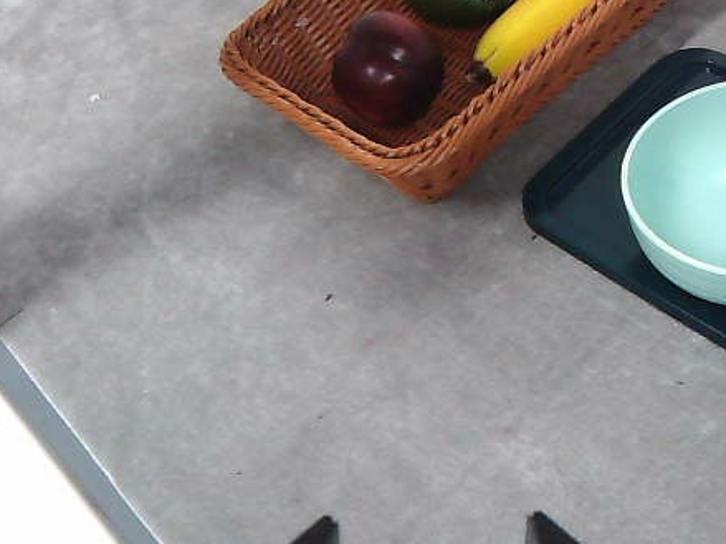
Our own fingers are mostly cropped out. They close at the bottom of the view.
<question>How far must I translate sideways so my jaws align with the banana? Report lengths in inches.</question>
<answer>right: 2.9</answer>
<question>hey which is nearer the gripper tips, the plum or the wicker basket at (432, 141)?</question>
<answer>wicker basket</answer>
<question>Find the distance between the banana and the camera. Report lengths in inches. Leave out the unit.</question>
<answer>16.9</answer>
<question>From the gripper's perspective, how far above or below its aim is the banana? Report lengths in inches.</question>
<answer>up: 4.2</answer>
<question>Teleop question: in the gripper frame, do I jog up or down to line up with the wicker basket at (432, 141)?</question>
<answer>up</answer>
